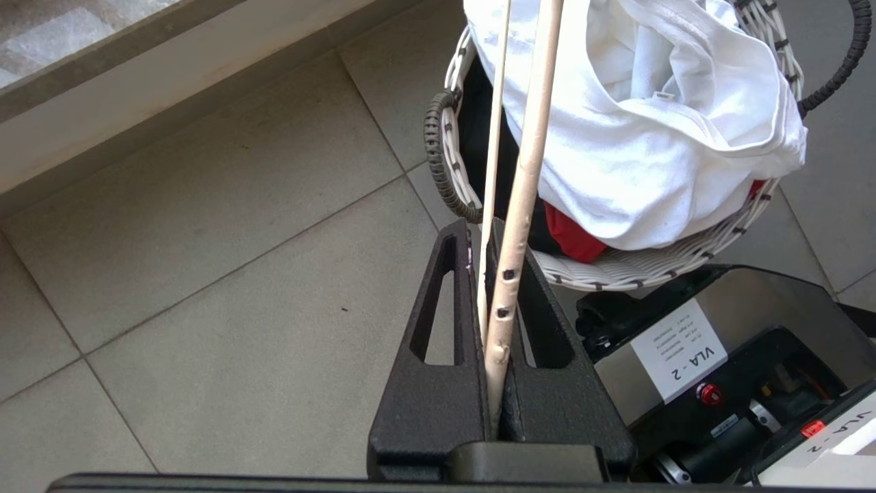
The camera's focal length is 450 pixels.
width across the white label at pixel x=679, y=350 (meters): 0.105
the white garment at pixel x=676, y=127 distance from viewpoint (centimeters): 37.9
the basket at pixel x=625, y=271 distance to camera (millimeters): 494
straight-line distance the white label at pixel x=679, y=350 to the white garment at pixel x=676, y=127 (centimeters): 32.1
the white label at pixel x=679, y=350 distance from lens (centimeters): 57.2
